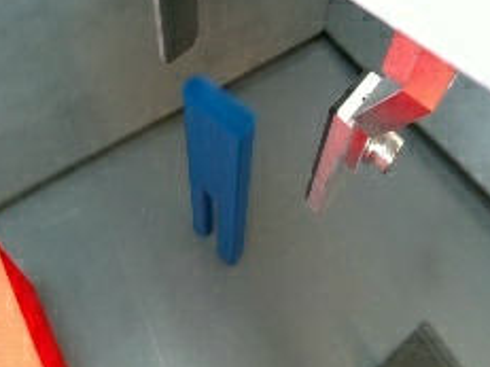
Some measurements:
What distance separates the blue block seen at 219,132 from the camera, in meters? around 0.158 m
